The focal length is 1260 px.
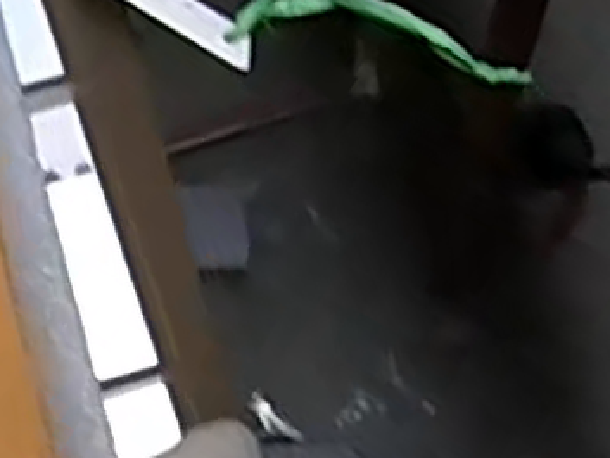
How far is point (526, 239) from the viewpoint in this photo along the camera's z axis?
4.305 ft

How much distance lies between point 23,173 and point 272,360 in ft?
3.085

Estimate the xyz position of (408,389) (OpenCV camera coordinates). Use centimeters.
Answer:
(11.0, 17.3, 138.0)

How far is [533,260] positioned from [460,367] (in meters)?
0.143

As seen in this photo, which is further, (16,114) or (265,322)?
(265,322)

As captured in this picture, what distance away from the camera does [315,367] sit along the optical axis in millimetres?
1417

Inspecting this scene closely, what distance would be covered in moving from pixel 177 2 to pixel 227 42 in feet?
0.092

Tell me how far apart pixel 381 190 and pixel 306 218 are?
0.294 ft

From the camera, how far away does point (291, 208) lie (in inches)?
56.45

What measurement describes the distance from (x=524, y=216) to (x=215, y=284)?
0.363 meters

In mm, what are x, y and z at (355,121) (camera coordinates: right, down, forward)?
(54, -118, 1393)

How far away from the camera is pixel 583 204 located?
127.3 centimetres

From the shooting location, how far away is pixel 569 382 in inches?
52.86

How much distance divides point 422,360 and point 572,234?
0.211 metres

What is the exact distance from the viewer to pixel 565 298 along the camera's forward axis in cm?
133.2

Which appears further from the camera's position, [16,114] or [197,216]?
[197,216]

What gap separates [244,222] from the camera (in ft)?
4.478

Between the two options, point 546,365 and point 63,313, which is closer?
point 63,313

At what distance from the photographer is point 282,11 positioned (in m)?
0.544

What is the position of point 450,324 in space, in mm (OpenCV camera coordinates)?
(153, 101, 1371)

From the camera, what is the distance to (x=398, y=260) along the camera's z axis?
139.0cm
